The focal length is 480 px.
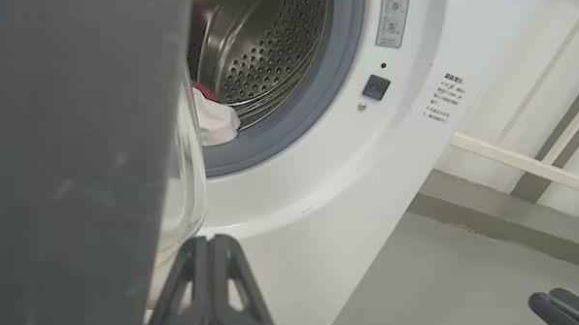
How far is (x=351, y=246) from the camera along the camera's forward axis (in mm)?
579

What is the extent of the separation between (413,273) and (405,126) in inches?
30.96

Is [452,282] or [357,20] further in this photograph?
[452,282]

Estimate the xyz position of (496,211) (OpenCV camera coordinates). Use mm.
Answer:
(646, 161, 1611)

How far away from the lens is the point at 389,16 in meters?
0.476

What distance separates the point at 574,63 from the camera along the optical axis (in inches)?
62.05

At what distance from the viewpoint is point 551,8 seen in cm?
147.2

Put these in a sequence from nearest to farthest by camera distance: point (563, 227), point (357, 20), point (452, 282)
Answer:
1. point (357, 20)
2. point (452, 282)
3. point (563, 227)

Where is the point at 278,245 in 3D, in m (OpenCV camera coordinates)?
(-0.013, 0.101, 0.566)

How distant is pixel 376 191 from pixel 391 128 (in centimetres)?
7.3

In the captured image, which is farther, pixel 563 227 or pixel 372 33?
pixel 563 227

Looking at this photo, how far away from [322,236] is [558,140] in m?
1.345

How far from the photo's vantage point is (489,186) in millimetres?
1731

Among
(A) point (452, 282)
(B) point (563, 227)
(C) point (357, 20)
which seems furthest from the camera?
(B) point (563, 227)

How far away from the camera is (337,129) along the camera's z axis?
521mm

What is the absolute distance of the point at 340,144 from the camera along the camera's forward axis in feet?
1.732

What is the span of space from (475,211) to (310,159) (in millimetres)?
1190

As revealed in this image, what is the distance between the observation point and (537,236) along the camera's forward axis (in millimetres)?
1616

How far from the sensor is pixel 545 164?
164.4 cm

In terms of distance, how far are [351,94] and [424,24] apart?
0.090 metres

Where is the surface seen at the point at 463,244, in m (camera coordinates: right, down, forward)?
(0.507, 0.250, 1.481)

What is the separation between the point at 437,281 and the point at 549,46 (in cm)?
79.4
